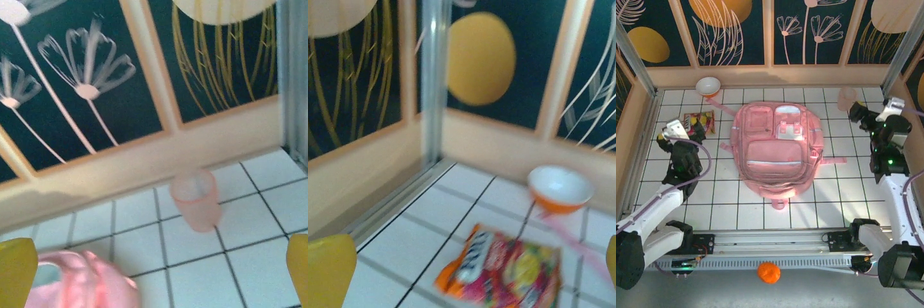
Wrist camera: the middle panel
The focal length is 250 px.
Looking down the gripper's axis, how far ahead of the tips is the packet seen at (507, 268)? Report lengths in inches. 6.3 inches.
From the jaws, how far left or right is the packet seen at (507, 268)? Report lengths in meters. 0.037 meters right.
